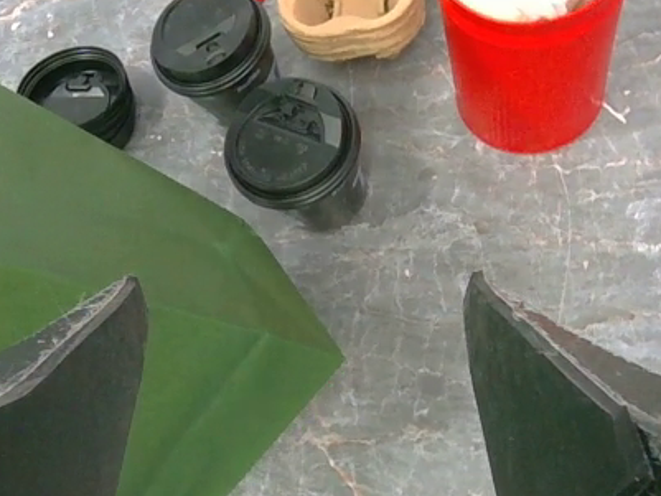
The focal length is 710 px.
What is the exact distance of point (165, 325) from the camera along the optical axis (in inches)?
10.31

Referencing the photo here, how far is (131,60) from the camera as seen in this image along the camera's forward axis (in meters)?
0.64

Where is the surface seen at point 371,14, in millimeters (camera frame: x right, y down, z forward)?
(32, -183, 549)

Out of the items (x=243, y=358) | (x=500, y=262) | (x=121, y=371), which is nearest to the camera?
(x=121, y=371)

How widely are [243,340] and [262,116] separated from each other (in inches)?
7.82

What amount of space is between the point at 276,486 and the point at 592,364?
0.41m

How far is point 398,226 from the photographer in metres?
0.52

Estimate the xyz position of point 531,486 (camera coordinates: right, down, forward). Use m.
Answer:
(0.030, 0.035, 0.108)

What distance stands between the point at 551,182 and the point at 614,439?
1.470 ft

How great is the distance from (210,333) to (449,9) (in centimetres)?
24.6

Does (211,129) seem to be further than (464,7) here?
Yes

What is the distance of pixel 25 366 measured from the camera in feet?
0.31

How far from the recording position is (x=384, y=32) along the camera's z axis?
0.50 meters

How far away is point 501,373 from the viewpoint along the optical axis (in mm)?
123

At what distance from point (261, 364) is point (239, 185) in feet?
0.54

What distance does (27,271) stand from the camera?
0.21m

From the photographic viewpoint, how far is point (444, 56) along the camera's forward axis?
0.56 meters

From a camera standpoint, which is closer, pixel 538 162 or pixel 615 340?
pixel 615 340

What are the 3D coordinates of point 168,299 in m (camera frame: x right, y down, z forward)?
(-0.060, 0.019, 0.263)

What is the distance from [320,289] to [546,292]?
0.511 feet

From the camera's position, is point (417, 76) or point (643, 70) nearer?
point (643, 70)

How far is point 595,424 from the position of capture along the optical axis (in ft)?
0.27

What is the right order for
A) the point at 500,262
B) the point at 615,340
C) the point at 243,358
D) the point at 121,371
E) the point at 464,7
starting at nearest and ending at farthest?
the point at 121,371, the point at 243,358, the point at 464,7, the point at 615,340, the point at 500,262
